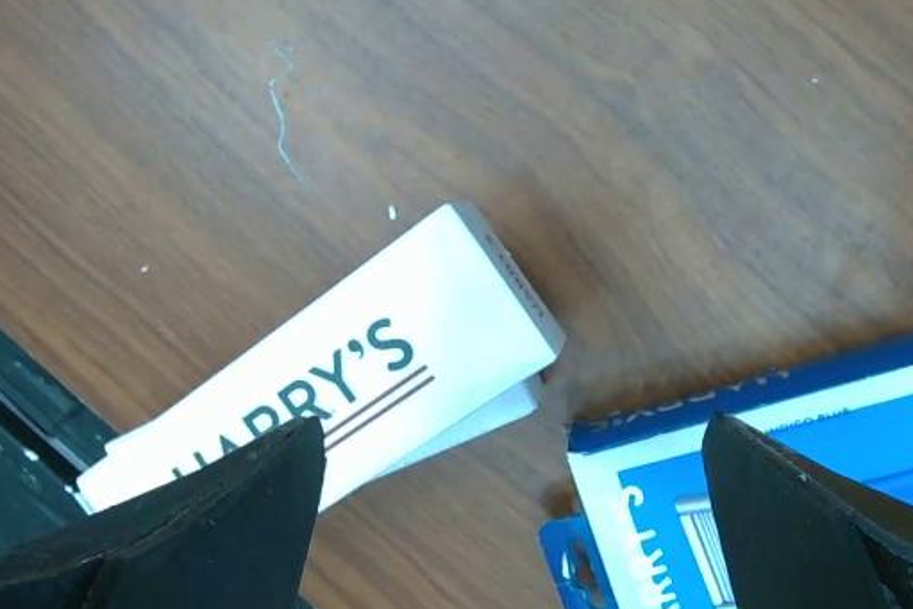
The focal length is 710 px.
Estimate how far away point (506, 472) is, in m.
0.292
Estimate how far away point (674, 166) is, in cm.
25.6
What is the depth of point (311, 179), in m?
0.275
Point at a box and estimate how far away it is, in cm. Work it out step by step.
Position in the image: (438, 325)
Edges: (268, 337), (371, 477)
Size in pixels = sqrt((371 - 268)^2 + (477 - 337)^2) = 174 px
Actual size: about 5.4 cm
Depth = focal length * actual size / size in pixels = 710 * 5.4 / 174 = 22.0 cm
